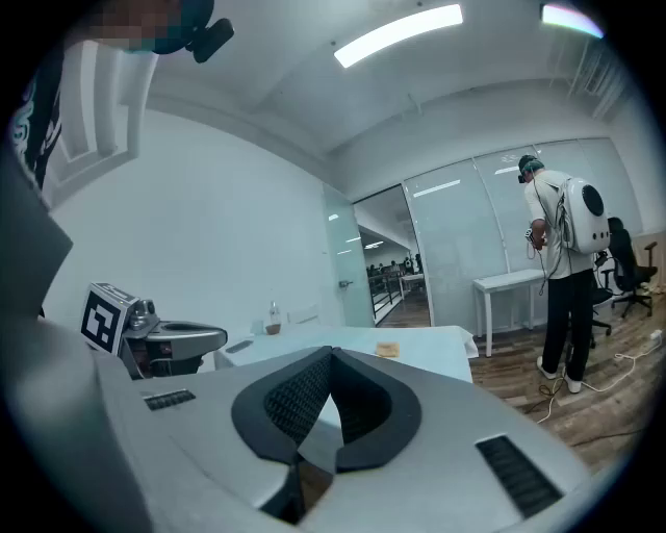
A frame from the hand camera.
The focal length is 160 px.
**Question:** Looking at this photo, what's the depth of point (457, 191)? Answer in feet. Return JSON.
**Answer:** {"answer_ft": 5.4}

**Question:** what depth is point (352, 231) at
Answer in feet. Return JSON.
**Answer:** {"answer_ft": 7.8}

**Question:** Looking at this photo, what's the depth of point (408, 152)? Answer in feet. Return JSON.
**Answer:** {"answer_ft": 6.5}

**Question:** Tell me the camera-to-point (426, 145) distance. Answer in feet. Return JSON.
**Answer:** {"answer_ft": 5.9}

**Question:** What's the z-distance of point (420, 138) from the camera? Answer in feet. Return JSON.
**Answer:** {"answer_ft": 6.0}

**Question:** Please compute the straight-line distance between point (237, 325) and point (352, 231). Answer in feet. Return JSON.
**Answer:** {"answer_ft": 6.4}

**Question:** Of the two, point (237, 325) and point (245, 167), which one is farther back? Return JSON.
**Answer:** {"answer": "point (245, 167)"}

